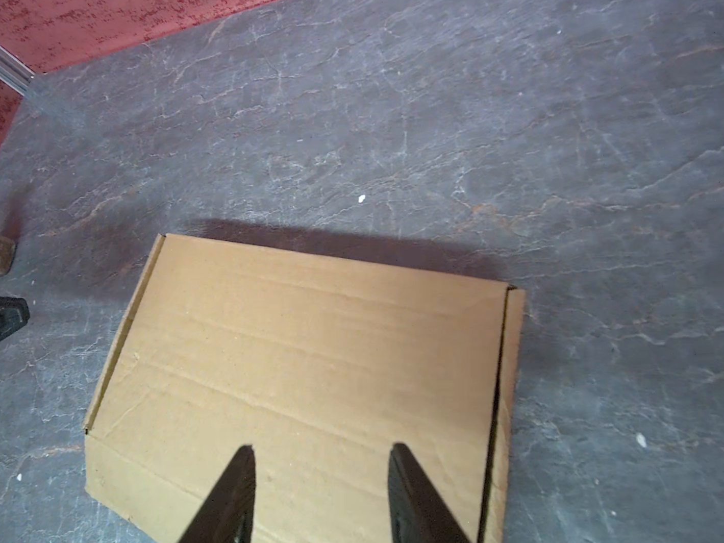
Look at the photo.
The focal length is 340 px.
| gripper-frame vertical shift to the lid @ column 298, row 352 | down by 5.9 centimetres |
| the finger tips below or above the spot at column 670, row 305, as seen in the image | below |
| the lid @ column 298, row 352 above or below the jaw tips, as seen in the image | above |
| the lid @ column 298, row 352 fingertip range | 13.0 centimetres |
